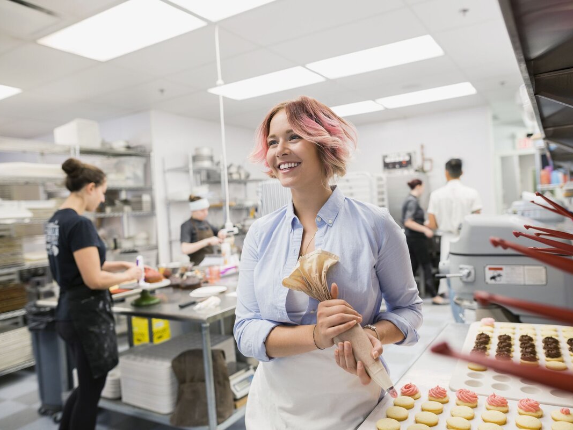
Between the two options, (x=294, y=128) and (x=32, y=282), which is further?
(x=32, y=282)

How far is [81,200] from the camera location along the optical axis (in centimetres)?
243

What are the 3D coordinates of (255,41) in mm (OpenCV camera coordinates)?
(-271, -1514, 3661)

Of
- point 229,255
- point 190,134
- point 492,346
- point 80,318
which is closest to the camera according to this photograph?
point 492,346

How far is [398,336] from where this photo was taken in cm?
112

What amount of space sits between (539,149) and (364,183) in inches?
86.3

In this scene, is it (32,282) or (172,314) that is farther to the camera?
(32,282)

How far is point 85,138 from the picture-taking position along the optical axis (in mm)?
5098

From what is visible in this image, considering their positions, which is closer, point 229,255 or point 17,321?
point 229,255

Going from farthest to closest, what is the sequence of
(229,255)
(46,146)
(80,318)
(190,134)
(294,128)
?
(190,134), (46,146), (229,255), (80,318), (294,128)

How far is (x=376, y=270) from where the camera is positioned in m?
1.16

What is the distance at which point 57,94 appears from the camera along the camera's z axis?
16.0 feet

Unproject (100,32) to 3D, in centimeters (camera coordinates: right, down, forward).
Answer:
(-146, -143, 334)

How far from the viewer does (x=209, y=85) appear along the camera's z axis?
4.88 metres

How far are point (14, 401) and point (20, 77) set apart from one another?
3.02 m

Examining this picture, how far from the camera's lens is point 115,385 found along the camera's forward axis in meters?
3.03

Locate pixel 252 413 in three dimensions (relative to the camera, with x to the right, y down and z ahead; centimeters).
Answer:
(-10, 60, 126)

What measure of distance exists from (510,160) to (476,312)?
25.9 feet

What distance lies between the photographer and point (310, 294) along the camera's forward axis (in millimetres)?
998

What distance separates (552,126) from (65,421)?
2799mm

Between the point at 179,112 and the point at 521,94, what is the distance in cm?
527

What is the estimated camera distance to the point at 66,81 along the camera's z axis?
4430mm

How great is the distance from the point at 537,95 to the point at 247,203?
5948 millimetres
